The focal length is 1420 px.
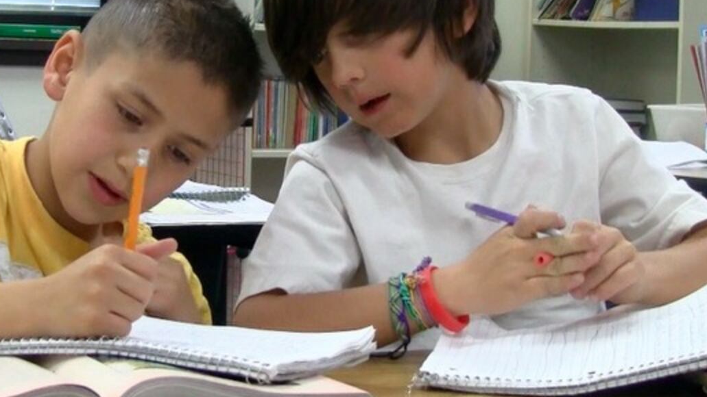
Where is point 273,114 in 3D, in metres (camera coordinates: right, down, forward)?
(-0.26, -0.27, 4.59)

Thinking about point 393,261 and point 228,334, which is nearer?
point 228,334

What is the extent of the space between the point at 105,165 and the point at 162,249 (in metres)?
0.17

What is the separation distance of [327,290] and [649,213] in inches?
14.0

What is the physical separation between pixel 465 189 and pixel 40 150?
1.36 feet

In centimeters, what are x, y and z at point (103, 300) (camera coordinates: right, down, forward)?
(-17, 7, 96)

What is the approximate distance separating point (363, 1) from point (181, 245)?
0.88 metres

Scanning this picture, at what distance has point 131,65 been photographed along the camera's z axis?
121 centimetres

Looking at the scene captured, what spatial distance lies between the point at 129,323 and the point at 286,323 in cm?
33

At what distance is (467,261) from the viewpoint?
120 centimetres

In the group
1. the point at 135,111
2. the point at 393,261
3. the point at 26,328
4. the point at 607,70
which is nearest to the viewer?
the point at 26,328

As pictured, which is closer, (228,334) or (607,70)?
(228,334)

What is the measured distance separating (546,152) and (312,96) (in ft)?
0.80

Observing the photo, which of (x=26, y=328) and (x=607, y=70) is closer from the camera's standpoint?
(x=26, y=328)

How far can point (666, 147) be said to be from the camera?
331 cm

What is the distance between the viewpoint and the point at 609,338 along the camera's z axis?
1124 mm

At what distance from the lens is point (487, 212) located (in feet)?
3.87

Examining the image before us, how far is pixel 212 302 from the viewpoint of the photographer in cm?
228

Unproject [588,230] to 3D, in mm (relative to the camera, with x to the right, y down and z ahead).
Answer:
(191, 26, 1165)

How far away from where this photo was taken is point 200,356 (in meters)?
0.90

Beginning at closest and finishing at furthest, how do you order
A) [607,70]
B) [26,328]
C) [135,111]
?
[26,328]
[135,111]
[607,70]

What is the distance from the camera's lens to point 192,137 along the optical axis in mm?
1185

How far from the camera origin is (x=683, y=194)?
4.76 ft
